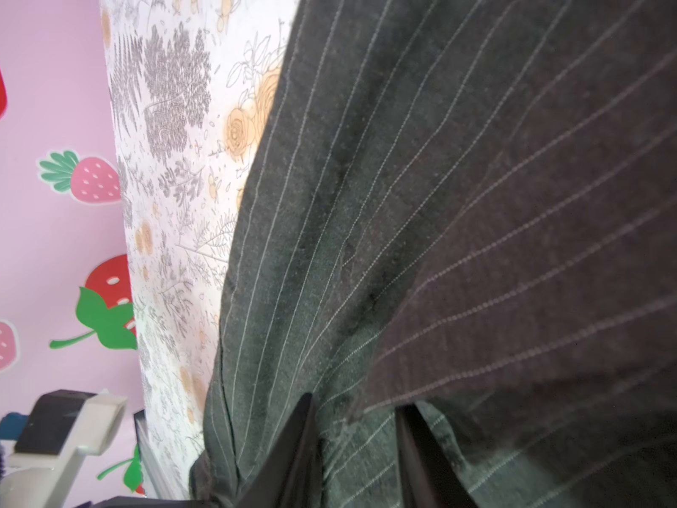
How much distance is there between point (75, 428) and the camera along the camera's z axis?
0.582ft

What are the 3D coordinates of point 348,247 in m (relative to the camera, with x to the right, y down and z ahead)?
(0.005, -0.003, 0.117)

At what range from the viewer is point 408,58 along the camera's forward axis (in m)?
0.083

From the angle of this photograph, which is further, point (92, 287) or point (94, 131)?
point (92, 287)

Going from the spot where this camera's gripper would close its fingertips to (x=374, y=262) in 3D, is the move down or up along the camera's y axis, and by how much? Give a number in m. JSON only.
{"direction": "up", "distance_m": 0.046}

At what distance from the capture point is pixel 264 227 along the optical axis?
12.5 cm

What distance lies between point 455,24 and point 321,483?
6.72 inches

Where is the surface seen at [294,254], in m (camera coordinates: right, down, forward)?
(-0.019, 0.000, 0.125)

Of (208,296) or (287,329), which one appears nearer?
(287,329)

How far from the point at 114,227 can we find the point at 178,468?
35.0 cm

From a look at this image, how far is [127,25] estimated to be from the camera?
0.301m

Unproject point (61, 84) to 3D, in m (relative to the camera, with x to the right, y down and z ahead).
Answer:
(-0.370, -0.214, 0.400)

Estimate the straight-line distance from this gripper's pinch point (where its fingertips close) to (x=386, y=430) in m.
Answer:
0.022

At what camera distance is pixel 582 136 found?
0.058 meters

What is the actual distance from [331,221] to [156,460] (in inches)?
22.74

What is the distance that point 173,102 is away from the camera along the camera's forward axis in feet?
0.799

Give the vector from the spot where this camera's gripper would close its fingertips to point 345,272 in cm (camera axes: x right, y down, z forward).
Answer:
(-0.2, -4.1, 2.2)

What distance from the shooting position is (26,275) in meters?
0.422

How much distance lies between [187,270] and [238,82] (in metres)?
0.173

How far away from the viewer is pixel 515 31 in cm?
6.7

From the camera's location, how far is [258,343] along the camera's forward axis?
148 mm

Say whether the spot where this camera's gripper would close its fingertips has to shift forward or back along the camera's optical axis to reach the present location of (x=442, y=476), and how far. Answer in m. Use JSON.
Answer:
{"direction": "back", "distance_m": 0.035}

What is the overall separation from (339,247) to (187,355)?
0.268 m

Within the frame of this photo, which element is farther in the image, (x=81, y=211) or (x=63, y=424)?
(x=81, y=211)

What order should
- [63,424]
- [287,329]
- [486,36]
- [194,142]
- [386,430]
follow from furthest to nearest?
1. [194,142]
2. [63,424]
3. [287,329]
4. [386,430]
5. [486,36]

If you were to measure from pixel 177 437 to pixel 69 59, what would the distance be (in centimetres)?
49.1

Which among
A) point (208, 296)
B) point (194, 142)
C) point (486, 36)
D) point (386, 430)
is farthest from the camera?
point (208, 296)
